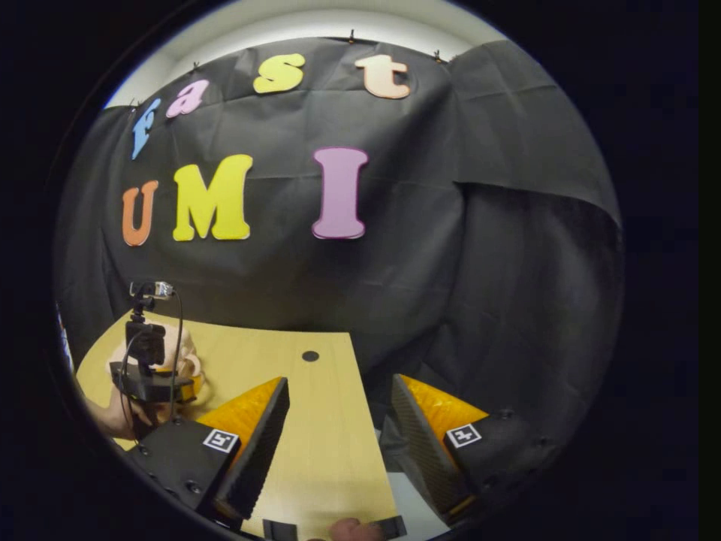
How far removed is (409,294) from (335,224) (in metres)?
0.39

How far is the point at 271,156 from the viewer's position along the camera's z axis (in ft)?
2.03

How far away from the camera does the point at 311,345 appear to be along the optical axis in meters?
0.73

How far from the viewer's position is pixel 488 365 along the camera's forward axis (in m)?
0.72

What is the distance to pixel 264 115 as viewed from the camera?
585mm

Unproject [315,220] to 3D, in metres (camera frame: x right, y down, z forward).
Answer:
(-0.132, -0.168, 0.677)

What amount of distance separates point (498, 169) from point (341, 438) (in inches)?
38.35

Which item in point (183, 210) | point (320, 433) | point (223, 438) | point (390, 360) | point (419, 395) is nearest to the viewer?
point (223, 438)

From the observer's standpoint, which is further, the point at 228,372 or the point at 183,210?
the point at 183,210

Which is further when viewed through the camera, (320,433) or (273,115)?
(273,115)

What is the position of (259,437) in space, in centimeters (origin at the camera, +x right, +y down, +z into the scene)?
(-4.1, 8.2, 7.1)

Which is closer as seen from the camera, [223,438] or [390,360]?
[223,438]

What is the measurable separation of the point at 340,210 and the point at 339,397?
57.7cm

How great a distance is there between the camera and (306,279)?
2.448ft

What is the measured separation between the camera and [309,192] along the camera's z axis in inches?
25.42

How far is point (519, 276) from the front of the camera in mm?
655

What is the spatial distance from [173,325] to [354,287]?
0.73m

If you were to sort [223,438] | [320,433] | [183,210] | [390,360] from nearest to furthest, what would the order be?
[223,438]
[320,433]
[183,210]
[390,360]

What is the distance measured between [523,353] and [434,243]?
54.2 centimetres

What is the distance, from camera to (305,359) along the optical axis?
2.132 feet

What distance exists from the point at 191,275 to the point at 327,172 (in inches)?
23.97

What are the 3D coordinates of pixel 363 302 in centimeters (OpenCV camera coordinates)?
(1.0, 12.6, 81.8)

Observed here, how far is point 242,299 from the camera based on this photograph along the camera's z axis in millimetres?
734
